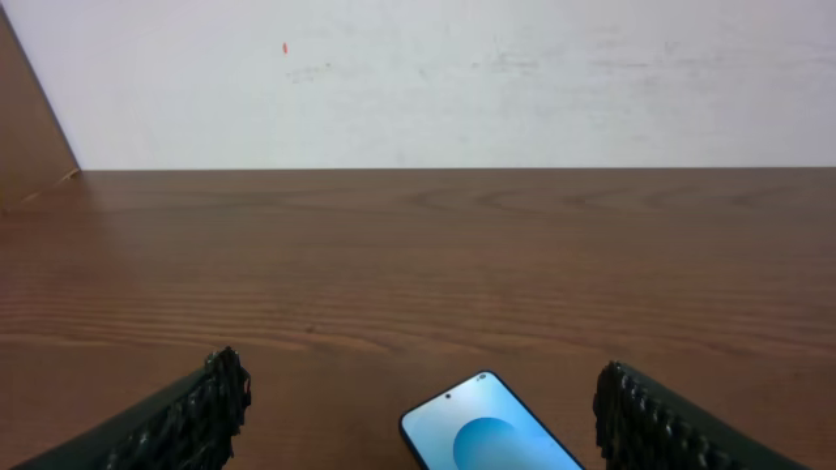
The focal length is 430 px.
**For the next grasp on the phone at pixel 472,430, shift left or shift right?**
Right

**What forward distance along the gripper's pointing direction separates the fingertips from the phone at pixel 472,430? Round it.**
~11 cm

